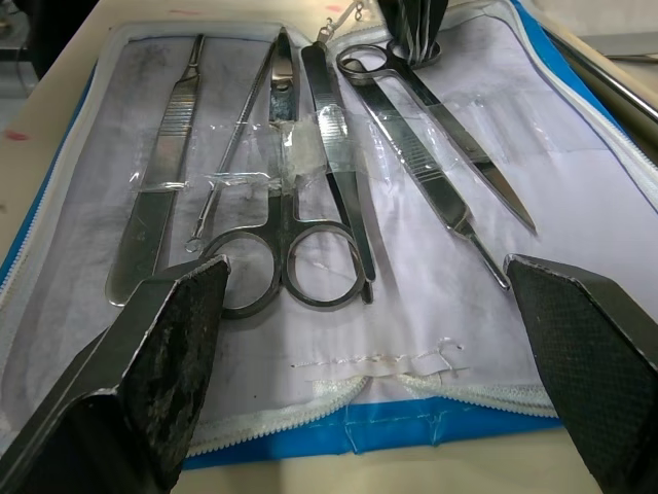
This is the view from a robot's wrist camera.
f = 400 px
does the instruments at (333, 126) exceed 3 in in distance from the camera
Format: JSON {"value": true}
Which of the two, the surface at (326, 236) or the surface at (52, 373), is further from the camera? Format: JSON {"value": "surface at (326, 236)"}
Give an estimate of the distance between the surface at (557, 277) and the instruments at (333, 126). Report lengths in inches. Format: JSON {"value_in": 3.1}
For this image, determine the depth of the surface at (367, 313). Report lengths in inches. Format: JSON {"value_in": 3.6}
